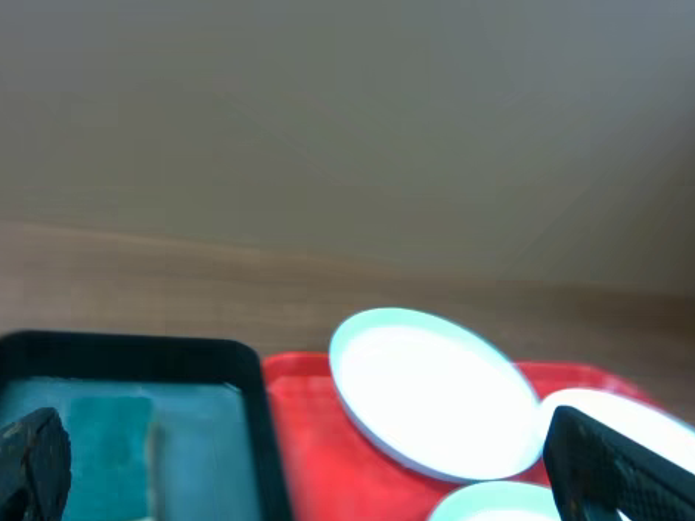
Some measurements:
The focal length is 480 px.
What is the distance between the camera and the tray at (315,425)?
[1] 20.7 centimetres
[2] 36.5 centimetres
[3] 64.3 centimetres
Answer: 2
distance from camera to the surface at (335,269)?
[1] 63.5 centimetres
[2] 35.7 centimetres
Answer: 1
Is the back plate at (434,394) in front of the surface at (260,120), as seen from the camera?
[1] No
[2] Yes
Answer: 2
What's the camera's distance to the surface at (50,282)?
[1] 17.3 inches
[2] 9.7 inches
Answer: 1
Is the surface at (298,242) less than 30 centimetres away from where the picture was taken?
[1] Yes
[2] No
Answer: 2
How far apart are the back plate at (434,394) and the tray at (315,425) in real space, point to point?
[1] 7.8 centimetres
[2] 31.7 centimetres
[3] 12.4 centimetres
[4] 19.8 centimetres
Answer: 3
